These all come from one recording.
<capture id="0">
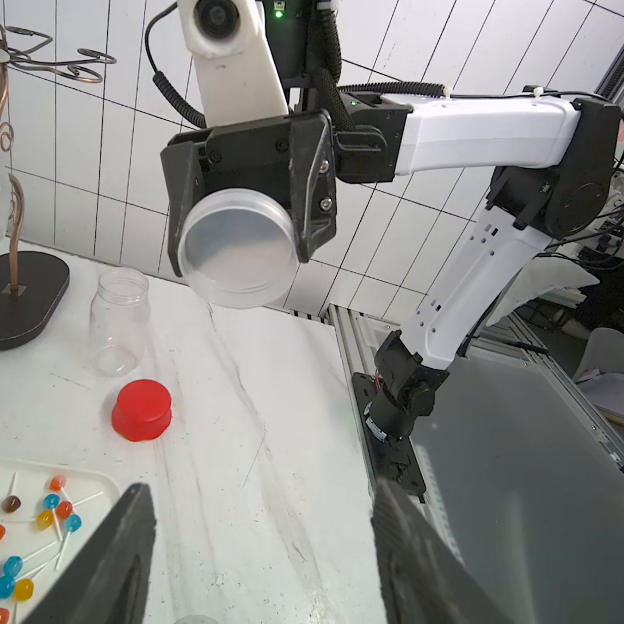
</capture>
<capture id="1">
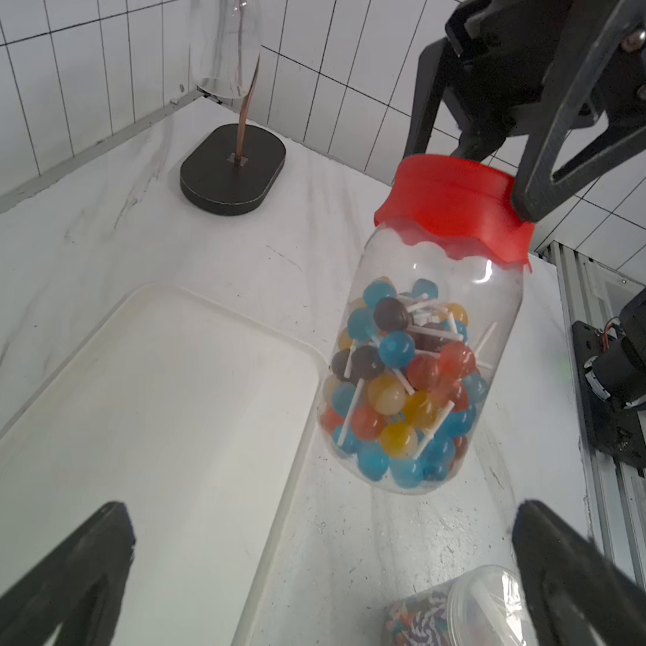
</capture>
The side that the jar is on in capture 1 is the right.
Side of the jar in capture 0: left.
